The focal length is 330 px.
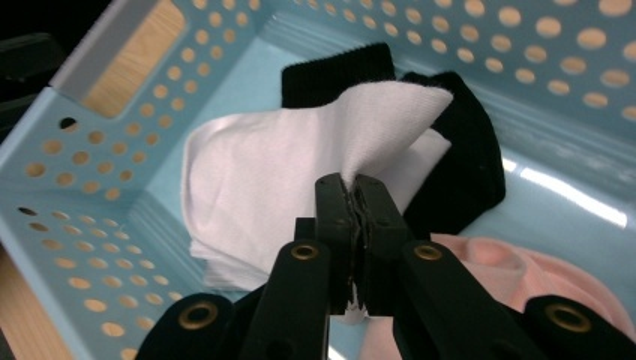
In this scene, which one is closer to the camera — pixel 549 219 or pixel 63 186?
pixel 549 219

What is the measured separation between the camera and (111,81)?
0.955 ft

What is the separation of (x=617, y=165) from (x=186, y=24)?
243 millimetres

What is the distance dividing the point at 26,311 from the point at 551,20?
1.198ft

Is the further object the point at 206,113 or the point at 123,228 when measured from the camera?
the point at 206,113

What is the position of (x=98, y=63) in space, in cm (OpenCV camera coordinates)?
(-12.0, -6.3, 17.7)

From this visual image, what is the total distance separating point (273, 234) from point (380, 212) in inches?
3.64

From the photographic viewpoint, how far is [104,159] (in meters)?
0.202

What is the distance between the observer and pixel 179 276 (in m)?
0.203

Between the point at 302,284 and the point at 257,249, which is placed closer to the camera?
the point at 302,284

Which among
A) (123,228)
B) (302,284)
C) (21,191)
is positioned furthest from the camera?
(123,228)

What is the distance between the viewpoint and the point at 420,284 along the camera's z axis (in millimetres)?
60

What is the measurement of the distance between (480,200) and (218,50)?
19.0cm

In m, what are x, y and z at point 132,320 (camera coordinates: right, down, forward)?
(-0.081, 0.062, 0.142)

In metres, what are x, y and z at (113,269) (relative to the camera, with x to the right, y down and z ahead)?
(-0.105, 0.046, 0.167)

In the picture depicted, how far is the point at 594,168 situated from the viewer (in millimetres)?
152

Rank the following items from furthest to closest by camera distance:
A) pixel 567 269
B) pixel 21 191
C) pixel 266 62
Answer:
pixel 266 62 → pixel 21 191 → pixel 567 269

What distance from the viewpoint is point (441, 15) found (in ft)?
0.507

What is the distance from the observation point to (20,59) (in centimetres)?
23.2

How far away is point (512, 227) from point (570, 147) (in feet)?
0.159

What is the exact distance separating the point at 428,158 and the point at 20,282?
1.030ft

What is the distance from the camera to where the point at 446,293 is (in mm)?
57

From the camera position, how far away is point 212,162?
18.4 centimetres
